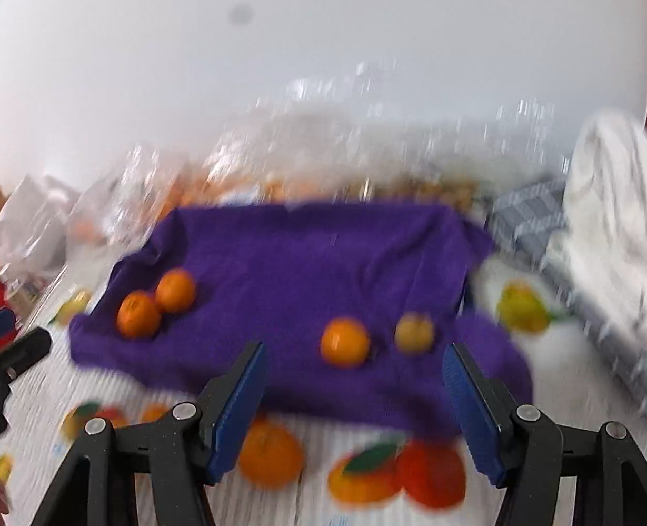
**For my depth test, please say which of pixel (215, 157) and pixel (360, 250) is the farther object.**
Pixel (215, 157)

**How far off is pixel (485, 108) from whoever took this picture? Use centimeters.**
35.9 centimetres

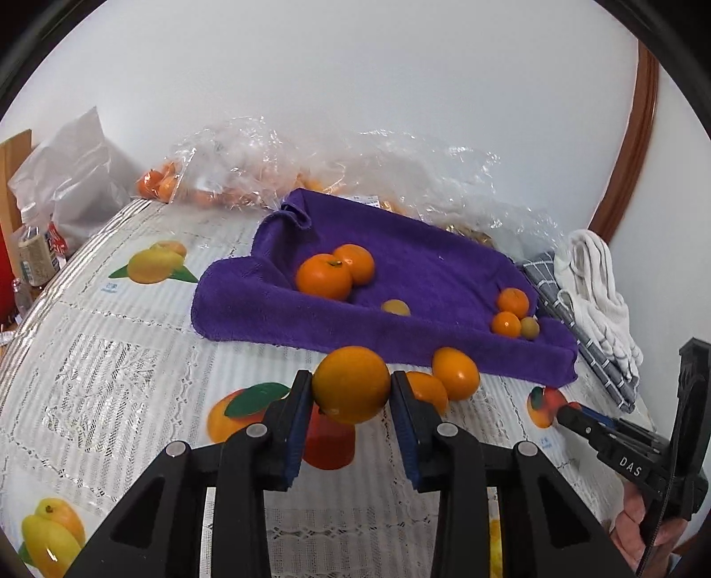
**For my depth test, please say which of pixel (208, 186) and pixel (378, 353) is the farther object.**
Pixel (208, 186)

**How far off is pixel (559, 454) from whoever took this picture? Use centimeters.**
15.7 centimetres

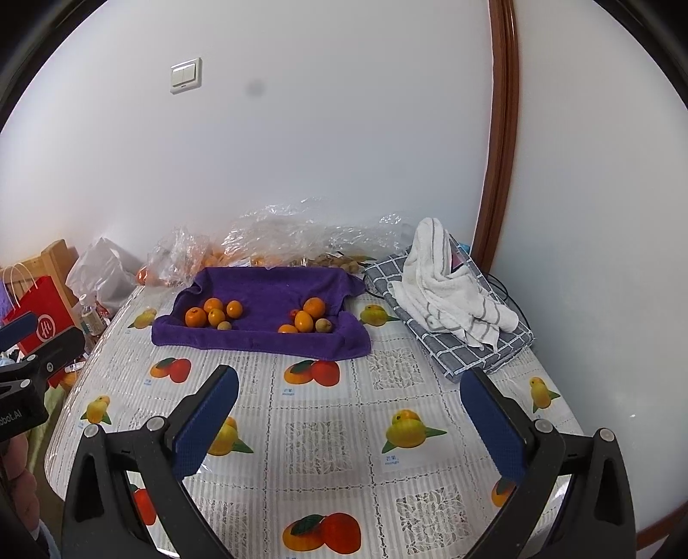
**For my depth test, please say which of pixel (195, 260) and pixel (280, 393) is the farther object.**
Pixel (195, 260)

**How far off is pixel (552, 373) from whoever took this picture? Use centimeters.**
43.3 centimetres

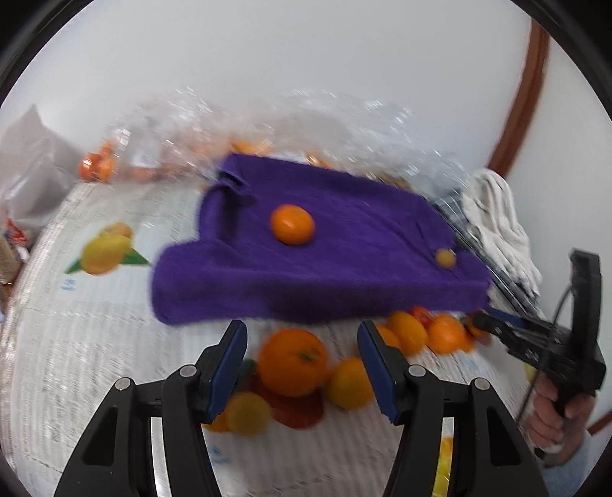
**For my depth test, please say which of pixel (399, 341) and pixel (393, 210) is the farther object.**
Pixel (393, 210)

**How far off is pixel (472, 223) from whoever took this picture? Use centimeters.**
36.1 centimetres

